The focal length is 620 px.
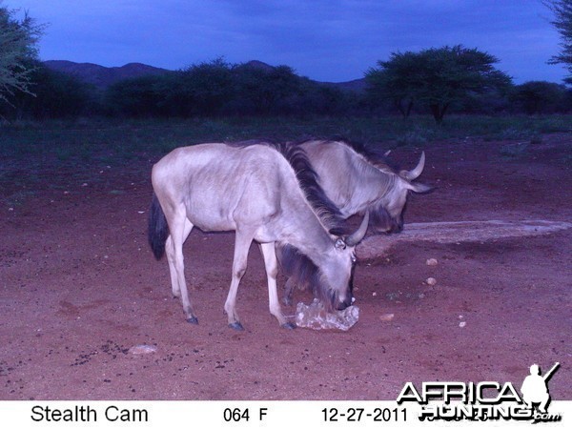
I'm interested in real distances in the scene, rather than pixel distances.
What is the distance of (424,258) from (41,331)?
15.4 ft

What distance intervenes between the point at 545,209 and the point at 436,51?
25019mm

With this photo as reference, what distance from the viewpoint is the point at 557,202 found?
1188 centimetres

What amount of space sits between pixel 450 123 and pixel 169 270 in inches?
1019

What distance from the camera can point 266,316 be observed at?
6.34 meters

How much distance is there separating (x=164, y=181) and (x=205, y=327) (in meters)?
1.57

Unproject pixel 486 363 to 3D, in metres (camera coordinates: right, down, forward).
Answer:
(1.66, 1.23, 5.11)

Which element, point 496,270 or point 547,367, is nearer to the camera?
point 547,367

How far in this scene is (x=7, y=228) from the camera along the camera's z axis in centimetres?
987

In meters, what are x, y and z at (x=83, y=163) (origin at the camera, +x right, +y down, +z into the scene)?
(-5.43, -1.37, 16.62)

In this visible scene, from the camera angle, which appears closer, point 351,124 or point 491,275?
point 491,275

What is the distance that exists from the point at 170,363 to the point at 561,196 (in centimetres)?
987

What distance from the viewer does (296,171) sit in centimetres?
597

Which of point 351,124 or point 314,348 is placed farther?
point 351,124

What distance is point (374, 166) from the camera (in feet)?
24.9

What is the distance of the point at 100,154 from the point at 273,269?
1360cm

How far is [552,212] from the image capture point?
1108 cm

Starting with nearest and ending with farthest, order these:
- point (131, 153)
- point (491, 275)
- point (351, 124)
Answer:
point (491, 275), point (131, 153), point (351, 124)

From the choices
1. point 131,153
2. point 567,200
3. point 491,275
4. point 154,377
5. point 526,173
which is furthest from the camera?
point 131,153

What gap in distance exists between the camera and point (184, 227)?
6551 millimetres

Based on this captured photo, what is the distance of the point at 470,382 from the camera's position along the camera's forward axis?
15.2 feet

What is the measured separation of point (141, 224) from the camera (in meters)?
10.0

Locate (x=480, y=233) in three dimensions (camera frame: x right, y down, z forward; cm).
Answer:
(288, 27, 916)
